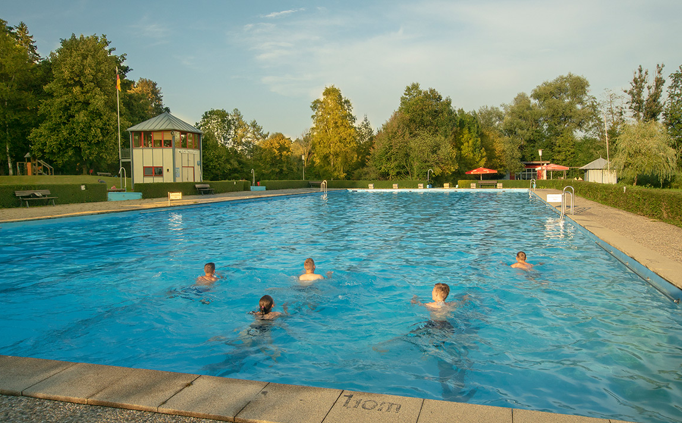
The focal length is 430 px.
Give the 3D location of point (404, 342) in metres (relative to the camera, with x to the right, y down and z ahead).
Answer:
(0.87, 1.81, 5.99)

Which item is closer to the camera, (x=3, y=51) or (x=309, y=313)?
(x=309, y=313)

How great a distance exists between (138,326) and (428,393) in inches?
183

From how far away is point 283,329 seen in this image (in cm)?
640

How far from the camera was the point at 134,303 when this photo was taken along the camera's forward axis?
25.9 feet

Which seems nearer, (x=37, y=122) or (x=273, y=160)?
(x=37, y=122)

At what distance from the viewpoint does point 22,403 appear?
3.11 m

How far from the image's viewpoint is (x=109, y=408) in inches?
120

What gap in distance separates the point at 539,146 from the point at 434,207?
150 ft

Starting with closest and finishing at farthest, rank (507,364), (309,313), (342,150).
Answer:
1. (507,364)
2. (309,313)
3. (342,150)

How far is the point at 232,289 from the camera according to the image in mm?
8636

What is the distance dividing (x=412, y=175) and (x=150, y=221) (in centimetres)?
3833

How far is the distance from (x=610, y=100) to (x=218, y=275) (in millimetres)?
58879

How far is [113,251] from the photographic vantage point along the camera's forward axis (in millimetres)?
12104

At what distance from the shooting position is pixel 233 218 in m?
20.0

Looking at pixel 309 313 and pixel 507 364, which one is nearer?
pixel 507 364

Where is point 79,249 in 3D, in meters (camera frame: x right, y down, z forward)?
(-7.39, 1.08, 12.33)

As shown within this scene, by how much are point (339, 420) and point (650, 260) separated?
8.13m

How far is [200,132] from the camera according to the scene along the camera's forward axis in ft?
130

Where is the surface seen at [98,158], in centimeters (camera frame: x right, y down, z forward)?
(-2386, -520, 4281)

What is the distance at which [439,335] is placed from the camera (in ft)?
20.1

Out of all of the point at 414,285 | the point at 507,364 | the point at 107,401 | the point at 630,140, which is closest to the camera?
the point at 107,401

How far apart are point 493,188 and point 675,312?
40.2 metres
